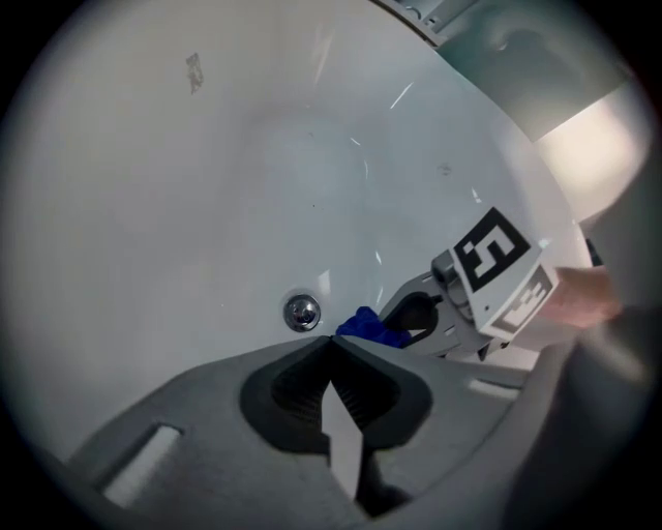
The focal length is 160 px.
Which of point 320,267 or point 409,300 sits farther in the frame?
point 320,267

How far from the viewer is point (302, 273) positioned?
28.6cm

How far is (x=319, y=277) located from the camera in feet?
0.971

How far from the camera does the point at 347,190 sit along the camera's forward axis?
386 mm

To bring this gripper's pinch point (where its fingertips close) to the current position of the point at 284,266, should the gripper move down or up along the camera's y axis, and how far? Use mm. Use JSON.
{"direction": "up", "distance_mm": 45}

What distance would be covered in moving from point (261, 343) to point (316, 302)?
0.117 m

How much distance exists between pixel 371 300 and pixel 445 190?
0.966 feet

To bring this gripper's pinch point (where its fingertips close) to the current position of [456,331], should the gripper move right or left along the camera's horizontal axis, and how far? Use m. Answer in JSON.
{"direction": "right", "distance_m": 0.110}

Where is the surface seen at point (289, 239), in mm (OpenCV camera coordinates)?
(-80, -43, 294)

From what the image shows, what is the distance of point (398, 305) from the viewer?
18.5 centimetres

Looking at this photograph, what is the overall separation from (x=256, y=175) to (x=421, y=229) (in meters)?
0.385

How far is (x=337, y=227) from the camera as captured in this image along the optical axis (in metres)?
0.344

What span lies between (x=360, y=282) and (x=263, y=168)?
1.115ft

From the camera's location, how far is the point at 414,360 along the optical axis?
62 mm

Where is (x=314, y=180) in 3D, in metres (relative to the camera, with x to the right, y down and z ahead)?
(-0.038, -0.202, 0.360)

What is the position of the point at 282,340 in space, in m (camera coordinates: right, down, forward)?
(-0.079, 0.130, 0.238)

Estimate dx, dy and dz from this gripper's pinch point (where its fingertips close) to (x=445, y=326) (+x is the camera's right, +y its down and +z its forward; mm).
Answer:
(105, 11, 17)

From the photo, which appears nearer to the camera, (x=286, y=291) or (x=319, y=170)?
(x=286, y=291)

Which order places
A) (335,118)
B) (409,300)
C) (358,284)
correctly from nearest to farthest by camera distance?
(409,300) < (358,284) < (335,118)

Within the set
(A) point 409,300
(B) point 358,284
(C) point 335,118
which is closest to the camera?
(A) point 409,300

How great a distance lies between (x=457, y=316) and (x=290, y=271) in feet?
0.834

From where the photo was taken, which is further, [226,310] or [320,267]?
[320,267]

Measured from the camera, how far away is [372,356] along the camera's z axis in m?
0.071

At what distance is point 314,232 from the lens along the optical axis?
32.0cm

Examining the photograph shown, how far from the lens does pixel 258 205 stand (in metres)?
0.287

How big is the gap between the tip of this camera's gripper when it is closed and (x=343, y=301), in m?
0.191

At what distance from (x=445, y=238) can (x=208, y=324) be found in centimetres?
45.7
